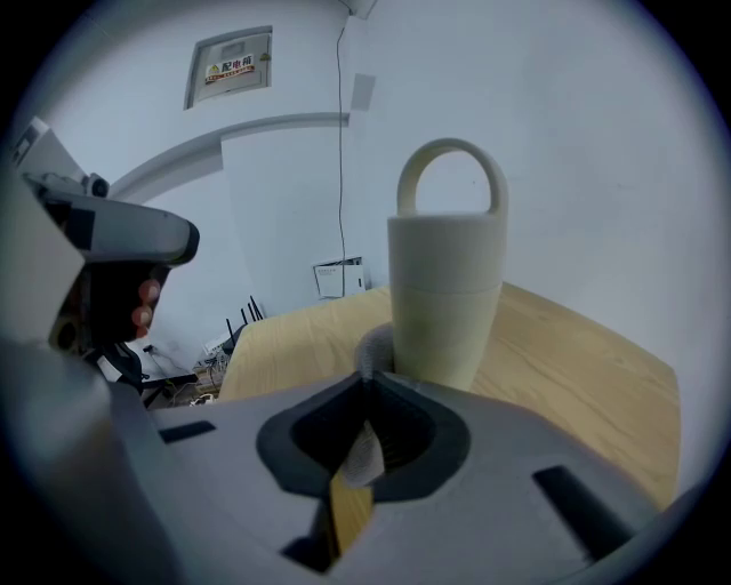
Let me know how far beyond the spot at pixel <352, 350> the spot at pixel <344, 208> sits along the viewing direction. (Unit: inches) Roughly is fine. Tell me briefly.
About 25 inches further away.
Measured from the camera, is the spot at pixel <328, 288> farther than the container at <446, 285>? Reply YES or NO.
YES
how far away is the spot at pixel <344, 208> from the spot at pixel <328, 259>
(Unit: inches) Roughly is fine. Tell me briefly.
I'd say 12 inches.
Identify whichever of the spot at pixel <328, 259> and the spot at pixel <503, 339> lies farther from the camera. Tell me briefly.
I'd go with the spot at pixel <328, 259>.
If I drew a straight line from the container at <446, 285> to the spot at pixel <503, 339>, how long would it be? (Unit: inches) Roughly is fine. Tell me briefly.
Straight line: 9 inches.
distance from the spot at pixel <352, 350> to the spot at pixel <383, 211>? (Unit: inches) Roughly is fine. Tell me briefly.
Approximately 30 inches.
What is the distance between the camera and the spot at pixel <383, 211>? (Unit: inches) Roughly is fine. Tell me briefly.
33 inches or so.
Please report the distance between the lens and the spot at pixel <415, 162>. (Unit: inches) Roughly is fine. Tell me briefly.
It's about 3 inches away.
